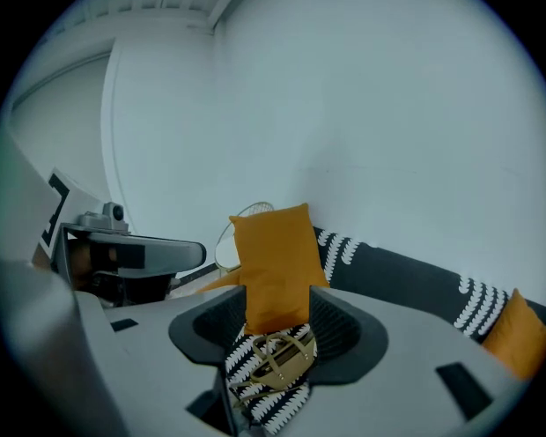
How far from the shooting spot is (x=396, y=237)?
1.297 ft

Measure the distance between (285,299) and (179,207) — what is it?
1.18 metres

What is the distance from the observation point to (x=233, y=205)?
4.411 feet

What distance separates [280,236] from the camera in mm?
532

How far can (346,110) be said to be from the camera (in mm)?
404

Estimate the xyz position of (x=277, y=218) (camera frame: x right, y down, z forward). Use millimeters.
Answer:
(21, 2, 563)

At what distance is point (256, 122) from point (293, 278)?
3.067 ft

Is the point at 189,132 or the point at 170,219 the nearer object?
the point at 189,132

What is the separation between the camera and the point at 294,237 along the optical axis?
54.4 cm

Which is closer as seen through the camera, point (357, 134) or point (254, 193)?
point (357, 134)

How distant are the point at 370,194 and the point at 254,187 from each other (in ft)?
2.52

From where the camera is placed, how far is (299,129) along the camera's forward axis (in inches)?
23.18

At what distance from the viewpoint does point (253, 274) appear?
49.5 cm

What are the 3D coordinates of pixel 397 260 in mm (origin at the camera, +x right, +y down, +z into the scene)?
(479, 158, 385)

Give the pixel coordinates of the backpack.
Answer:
[278,365]

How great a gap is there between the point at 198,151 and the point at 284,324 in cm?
138.8

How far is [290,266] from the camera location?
49.5 centimetres

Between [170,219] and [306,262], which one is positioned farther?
[170,219]
